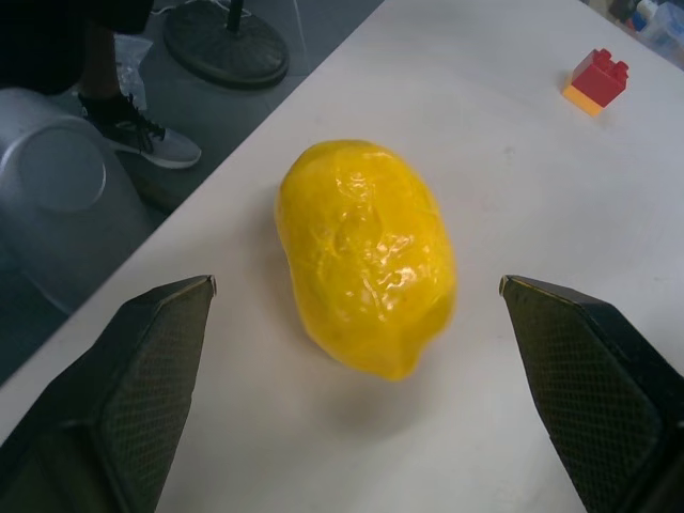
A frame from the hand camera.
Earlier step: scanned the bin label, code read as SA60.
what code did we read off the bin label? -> The bin label code was SA60.
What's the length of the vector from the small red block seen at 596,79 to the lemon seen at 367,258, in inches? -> 11.3
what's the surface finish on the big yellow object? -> shiny and slightly bumpy
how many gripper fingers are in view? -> There are two gripper fingers in view.
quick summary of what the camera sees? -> A shiny yellow lemon-like object sits on a white table between two dark gripper fingers, with a small toy brick farther back and a person's shoe on the floor beyond the table edge.
